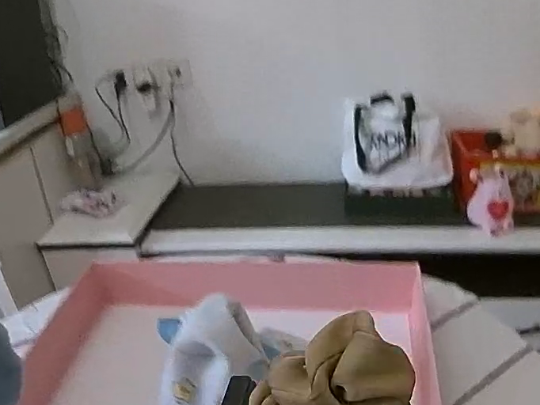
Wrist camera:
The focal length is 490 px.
toward the shallow pink tray at <95, 365>, the camera-relative depth direction for the white tote bag at <394, 143>: closer
Carrying the shallow pink tray at <95, 365> to the white tote bag at <394, 143> means a horizontal move to the right in the frame.
The answer for where the white tote bag at <394, 143> is vertically in the image relative to the shallow pink tray at <95, 365> is up.
